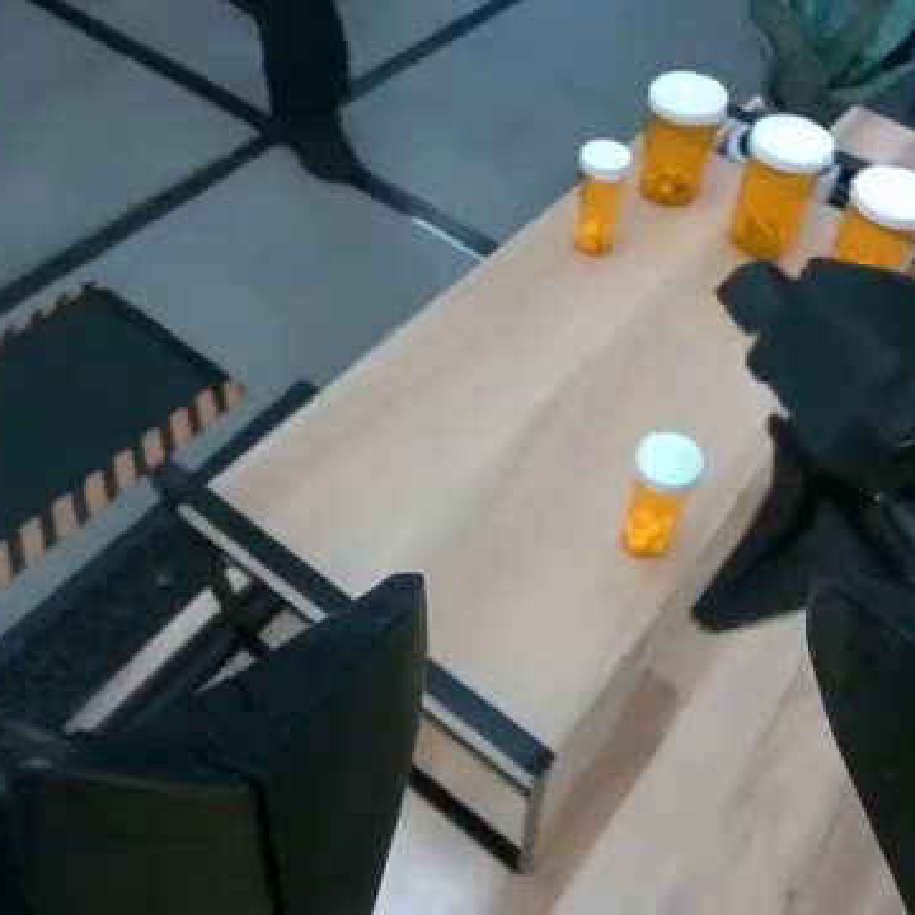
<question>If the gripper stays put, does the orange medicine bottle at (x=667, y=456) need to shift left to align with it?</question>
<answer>yep</answer>
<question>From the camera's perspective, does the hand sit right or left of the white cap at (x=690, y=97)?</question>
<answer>left</answer>
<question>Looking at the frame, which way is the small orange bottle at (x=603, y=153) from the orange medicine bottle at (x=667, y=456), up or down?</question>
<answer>up</answer>
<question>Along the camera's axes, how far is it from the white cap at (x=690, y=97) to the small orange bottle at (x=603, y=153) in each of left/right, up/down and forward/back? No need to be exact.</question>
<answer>left by 0.05 metres, down by 0.04 metres and back by 0.03 metres</answer>
